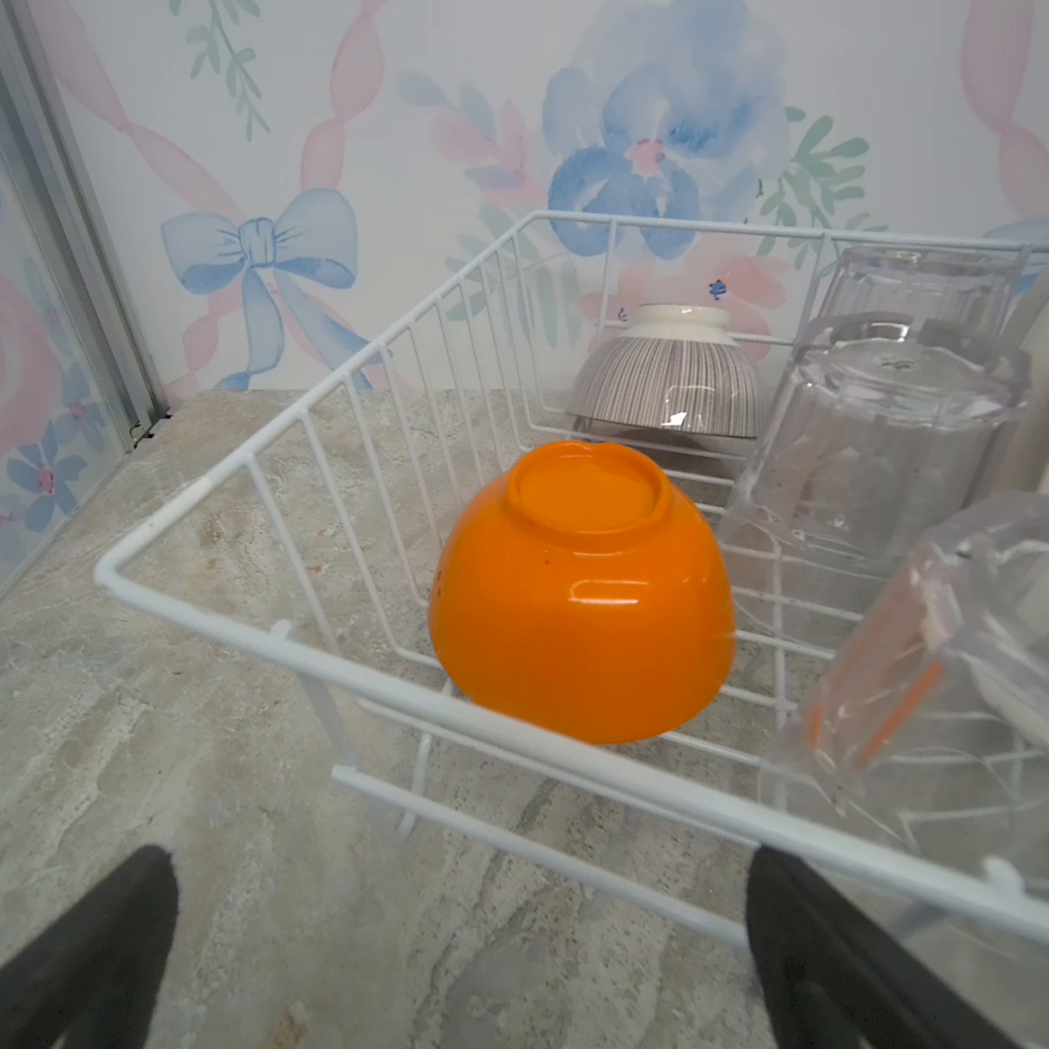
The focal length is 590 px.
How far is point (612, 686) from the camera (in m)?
0.183
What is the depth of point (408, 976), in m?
0.165
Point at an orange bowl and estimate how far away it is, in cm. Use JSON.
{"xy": [582, 628], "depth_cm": 18.1}
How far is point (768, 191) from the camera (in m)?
0.388
